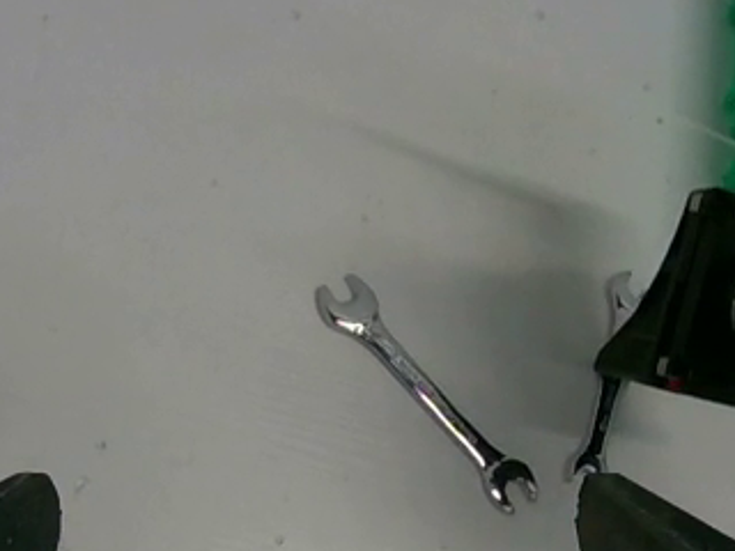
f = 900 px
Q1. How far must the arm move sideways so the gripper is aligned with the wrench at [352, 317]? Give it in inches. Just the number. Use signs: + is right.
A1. +0.3

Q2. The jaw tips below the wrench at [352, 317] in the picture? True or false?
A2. True

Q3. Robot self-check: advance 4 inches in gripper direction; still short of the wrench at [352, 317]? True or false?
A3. True

